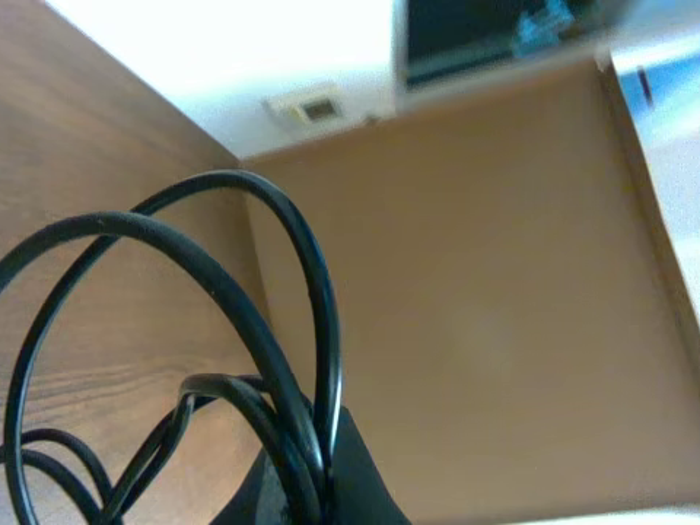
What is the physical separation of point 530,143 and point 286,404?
3.136 ft

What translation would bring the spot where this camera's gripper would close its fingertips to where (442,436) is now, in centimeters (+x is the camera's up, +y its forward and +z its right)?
(-29.9, 81.6, 18.1)

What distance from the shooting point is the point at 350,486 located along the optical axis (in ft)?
0.21

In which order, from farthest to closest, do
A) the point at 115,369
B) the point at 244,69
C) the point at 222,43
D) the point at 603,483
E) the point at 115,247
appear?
the point at 603,483 → the point at 244,69 → the point at 222,43 → the point at 115,247 → the point at 115,369

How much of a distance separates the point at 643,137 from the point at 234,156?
0.83 metres

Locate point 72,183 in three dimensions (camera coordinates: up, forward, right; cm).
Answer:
(7.9, 45.5, -27.6)

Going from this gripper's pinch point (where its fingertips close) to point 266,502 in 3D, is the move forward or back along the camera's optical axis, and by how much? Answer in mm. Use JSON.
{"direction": "back", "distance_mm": 36}

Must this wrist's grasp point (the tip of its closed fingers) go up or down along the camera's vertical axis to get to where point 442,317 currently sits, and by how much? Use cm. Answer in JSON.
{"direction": "down", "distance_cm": 7.2}

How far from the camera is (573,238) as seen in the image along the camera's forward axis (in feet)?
2.93

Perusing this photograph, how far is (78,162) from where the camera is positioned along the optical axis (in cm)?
47.3

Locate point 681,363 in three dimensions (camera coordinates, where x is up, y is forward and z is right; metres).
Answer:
(-0.173, 0.831, 0.566)

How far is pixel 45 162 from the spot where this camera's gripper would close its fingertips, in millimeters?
449

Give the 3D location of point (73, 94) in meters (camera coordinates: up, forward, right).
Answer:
(0.182, 0.492, -0.298)

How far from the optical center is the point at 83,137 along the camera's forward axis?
0.49 m

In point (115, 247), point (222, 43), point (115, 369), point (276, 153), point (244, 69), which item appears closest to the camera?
point (115, 369)

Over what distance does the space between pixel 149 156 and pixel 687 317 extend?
2.983ft

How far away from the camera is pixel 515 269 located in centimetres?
91.1

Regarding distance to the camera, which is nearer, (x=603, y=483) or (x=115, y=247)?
(x=115, y=247)

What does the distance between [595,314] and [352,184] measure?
525 millimetres

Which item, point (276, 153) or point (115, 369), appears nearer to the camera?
point (115, 369)

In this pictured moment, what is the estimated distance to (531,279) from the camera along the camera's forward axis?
35.51 inches

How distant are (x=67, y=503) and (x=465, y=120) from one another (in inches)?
35.08

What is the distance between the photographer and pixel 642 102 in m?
0.94

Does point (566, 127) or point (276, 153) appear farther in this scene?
point (276, 153)

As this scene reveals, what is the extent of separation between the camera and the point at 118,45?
1.920ft

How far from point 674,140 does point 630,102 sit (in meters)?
0.14

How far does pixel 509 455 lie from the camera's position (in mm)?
880
